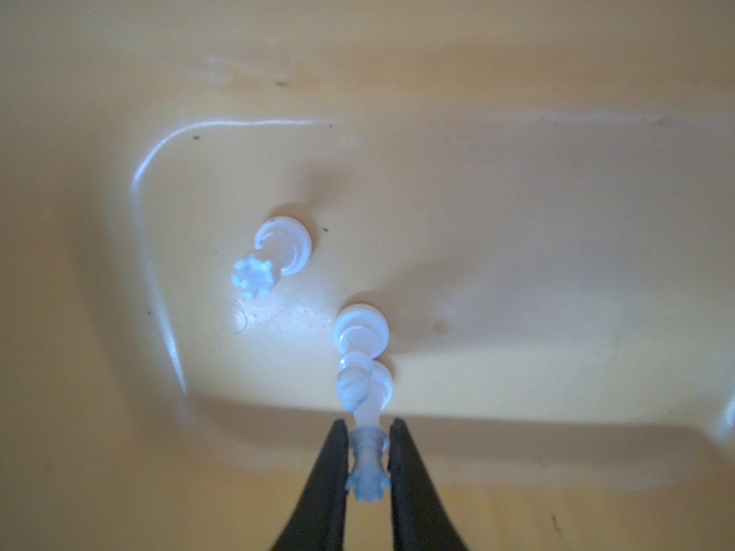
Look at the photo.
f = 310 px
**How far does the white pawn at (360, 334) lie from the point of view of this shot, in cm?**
approx. 10.3 cm

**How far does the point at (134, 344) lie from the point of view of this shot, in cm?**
approx. 11.2 cm

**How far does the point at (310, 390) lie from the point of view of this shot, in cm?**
approx. 12.8 cm

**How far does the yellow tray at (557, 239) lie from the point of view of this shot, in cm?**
approx. 9.6 cm

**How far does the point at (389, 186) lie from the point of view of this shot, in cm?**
approx. 9.3 cm

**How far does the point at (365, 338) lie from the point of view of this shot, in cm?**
approx. 10.3 cm

